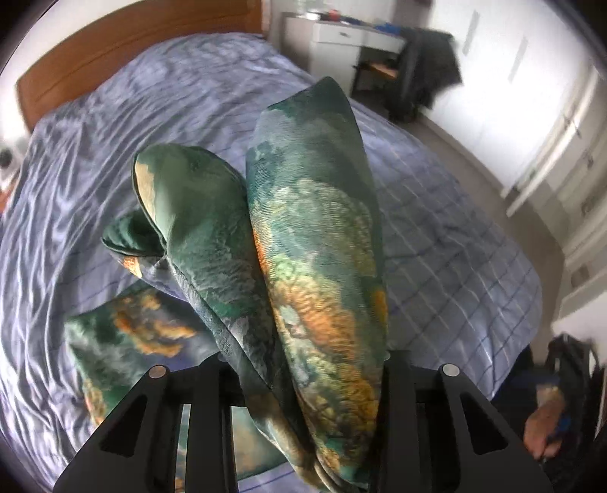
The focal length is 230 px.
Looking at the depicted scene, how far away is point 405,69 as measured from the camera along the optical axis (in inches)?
53.23

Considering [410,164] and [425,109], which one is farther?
[425,109]

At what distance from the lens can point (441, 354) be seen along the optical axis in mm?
266

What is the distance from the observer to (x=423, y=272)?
0.342 m

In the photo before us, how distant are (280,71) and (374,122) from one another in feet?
1.926

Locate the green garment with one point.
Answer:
(314,235)

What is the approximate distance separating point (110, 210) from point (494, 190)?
2.565m

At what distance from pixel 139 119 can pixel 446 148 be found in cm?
238.6

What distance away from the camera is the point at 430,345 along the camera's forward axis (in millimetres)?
271

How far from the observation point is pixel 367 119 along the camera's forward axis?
59.6 cm

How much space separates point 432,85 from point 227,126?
78.84 inches

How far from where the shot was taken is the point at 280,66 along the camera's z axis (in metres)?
0.866

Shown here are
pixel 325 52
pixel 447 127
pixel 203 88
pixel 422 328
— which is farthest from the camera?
pixel 447 127

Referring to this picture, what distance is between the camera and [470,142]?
5.539ft

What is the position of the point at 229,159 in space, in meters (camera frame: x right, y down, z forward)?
(-0.152, -0.198, 0.457)

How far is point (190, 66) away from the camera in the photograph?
806mm

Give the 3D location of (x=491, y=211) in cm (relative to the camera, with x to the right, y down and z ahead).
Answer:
(150.9, -32.8, 141.2)

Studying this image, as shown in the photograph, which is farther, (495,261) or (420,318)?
(495,261)
